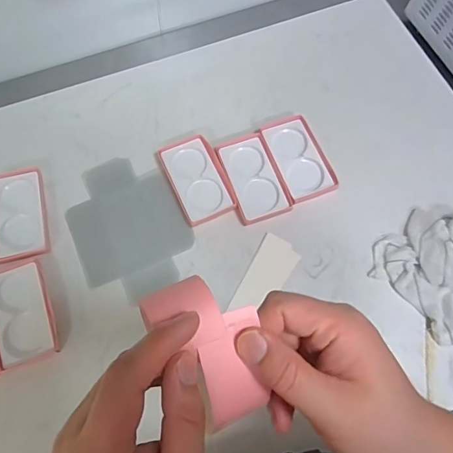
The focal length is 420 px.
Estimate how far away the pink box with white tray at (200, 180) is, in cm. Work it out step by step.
Endpoints: (179, 141), (212, 219)
Real size ≈ 14.2 cm
Size in pixels = √((212 − 179)² + (219 − 141)²) = 85 px
Distance = focal length × real size / size in pixels = 420 × 14.2 / 85 = 70.2 cm
